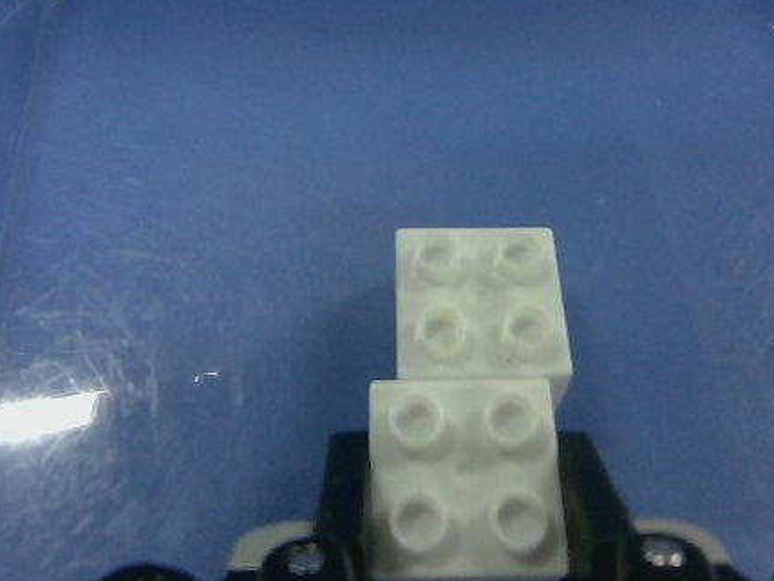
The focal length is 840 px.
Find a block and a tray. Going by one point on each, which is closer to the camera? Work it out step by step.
Block: at (463, 449), depth: about 13.7 cm
Tray: at (174, 73), depth: about 22.0 cm
Compare the depths: 13.7 < 22.0
Closer to the camera: block
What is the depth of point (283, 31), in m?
0.23
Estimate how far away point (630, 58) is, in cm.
22.8
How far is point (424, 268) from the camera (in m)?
0.16
